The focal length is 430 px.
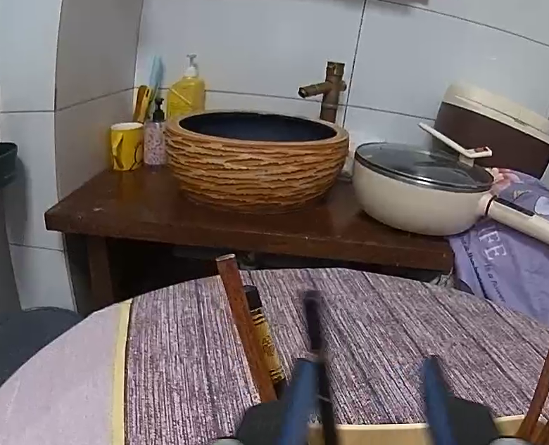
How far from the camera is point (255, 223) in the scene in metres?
0.779

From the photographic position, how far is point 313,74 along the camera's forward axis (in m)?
1.092

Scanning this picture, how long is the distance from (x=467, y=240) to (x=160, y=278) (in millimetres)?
712

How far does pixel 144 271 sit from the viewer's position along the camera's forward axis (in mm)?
1002

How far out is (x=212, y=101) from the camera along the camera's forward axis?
1.137m

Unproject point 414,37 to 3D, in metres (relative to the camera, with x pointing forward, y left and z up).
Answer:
(1.029, -0.348, 0.499)

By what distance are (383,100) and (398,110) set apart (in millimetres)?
51

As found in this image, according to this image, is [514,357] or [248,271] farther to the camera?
[248,271]

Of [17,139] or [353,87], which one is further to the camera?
[353,87]

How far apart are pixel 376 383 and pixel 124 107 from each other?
971 millimetres

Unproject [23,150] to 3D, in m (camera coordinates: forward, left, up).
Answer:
(0.798, 0.540, 0.159)

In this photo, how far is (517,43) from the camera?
994 mm

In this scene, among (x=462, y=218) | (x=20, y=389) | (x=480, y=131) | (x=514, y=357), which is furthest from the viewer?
(x=480, y=131)

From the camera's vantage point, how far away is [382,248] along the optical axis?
74.0 centimetres

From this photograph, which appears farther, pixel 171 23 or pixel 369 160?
pixel 171 23

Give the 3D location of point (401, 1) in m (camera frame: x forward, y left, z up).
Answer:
(0.995, -0.302, 0.588)

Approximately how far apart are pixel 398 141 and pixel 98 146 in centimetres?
78.4

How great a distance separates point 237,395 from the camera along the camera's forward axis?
15.53 inches

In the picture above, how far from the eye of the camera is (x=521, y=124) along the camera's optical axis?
869 mm

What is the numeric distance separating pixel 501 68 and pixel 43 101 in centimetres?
113.0

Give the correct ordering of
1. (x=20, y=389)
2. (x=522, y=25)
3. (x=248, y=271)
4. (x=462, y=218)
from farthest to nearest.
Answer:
(x=522, y=25) > (x=462, y=218) > (x=248, y=271) > (x=20, y=389)

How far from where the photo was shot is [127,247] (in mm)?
901

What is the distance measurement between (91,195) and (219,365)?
588 millimetres
